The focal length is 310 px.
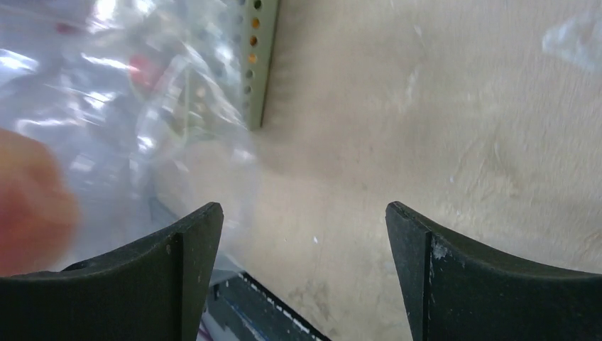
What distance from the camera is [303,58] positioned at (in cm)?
25.7

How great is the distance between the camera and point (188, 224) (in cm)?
11.1

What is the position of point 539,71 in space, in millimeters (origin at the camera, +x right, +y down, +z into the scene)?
(106, -47, 137)

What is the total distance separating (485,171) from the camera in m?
0.162

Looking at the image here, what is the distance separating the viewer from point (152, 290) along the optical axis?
8.2 centimetres

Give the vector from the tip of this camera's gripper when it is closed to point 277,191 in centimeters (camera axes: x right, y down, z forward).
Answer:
(-2.8, 0.2, 17.1)

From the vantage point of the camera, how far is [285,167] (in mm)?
303

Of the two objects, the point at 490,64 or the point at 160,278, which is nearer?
the point at 160,278

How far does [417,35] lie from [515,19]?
5.0cm

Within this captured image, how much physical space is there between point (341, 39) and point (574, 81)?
5.60 inches

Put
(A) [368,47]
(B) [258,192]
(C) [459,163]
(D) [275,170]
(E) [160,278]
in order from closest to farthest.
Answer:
(E) [160,278] → (C) [459,163] → (A) [368,47] → (D) [275,170] → (B) [258,192]

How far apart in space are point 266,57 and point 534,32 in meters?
0.211

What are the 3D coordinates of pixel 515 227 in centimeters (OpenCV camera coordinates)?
(10.7, 2.7, 15.5)

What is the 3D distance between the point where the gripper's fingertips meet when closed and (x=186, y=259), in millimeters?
61

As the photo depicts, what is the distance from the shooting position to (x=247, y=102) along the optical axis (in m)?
0.301

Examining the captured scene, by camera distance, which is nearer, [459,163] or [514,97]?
[514,97]

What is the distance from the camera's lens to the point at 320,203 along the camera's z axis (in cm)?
27.1

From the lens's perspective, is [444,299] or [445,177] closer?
[444,299]

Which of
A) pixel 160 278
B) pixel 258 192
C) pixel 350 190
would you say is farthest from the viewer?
pixel 258 192

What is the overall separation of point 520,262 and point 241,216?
35.0cm

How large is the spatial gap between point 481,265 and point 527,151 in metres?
0.104

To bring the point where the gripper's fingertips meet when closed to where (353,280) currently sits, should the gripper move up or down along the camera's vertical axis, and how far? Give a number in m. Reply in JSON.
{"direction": "down", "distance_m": 0.072}

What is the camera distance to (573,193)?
0.444 feet

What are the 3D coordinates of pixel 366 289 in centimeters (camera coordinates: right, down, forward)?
(4.8, 9.2, 24.4)

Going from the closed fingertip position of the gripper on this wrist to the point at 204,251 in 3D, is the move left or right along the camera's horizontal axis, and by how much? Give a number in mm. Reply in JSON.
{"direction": "left", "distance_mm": 39}

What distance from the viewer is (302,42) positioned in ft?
0.841

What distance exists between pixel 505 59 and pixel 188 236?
163 mm
